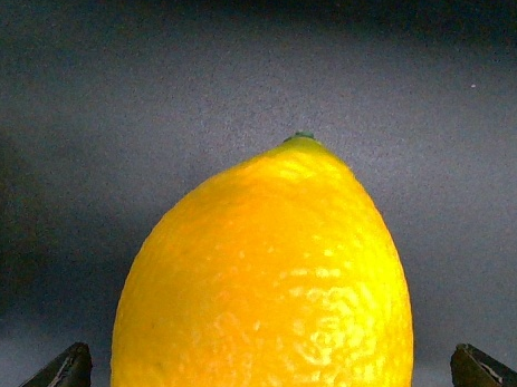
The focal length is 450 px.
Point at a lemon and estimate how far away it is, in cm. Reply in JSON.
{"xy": [266, 335], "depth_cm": 6.8}
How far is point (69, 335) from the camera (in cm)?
13.3
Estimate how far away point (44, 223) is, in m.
0.130
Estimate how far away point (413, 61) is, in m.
0.127
